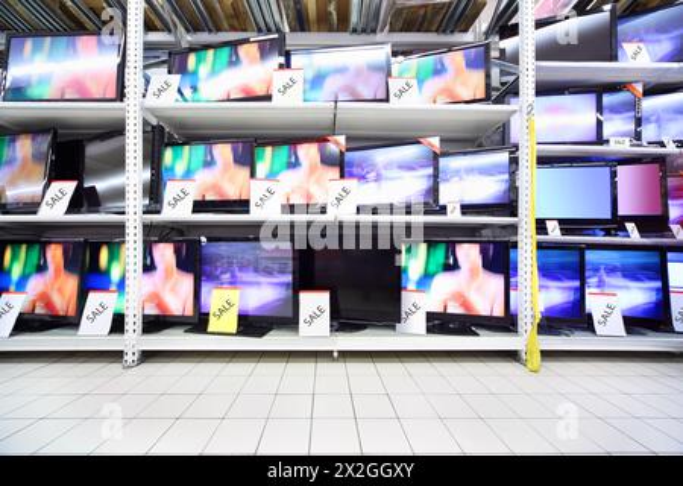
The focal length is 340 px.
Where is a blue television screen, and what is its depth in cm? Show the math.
Pixel: (627, 280)
Edges: (586, 255), (662, 301)
Size in pixels = sqrt((662 - 586)**2 + (301 - 255)**2) = 89 px
Actual size ~ 57.1 cm
Depth = focal length * actual size / size in pixels = 340 * 57.1 / 89 = 218.1 cm
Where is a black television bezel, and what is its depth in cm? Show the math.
Pixel: (228, 44)
Edges: (167, 72), (284, 52)
Size in pixels = sqrt((284 - 167)**2 + (72 - 52)**2) = 119 px
Actual size ~ 78.8 cm
Depth = focal length * actual size / size in pixels = 340 * 78.8 / 119 = 225.1 cm
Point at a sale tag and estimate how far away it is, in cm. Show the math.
Pixel: (223, 310)
Edges: (220, 333), (228, 287)
Size in pixels = sqrt((228 - 220)**2 + (333 - 287)**2) = 47 px
Actual size ~ 29.0 cm
Depth = focal length * actual size / size in pixels = 340 * 29.0 / 47 = 209.8 cm
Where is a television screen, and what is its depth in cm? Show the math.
Pixel: (228, 70)
Edges: (170, 73), (280, 61)
Size in pixels = sqrt((280 - 170)**2 + (73 - 61)**2) = 111 px
Actual size ~ 74.1 cm
Depth = focal length * actual size / size in pixels = 340 * 74.1 / 111 = 227.0 cm
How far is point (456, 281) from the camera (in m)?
2.186
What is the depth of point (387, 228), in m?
2.397
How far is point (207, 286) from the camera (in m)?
2.218
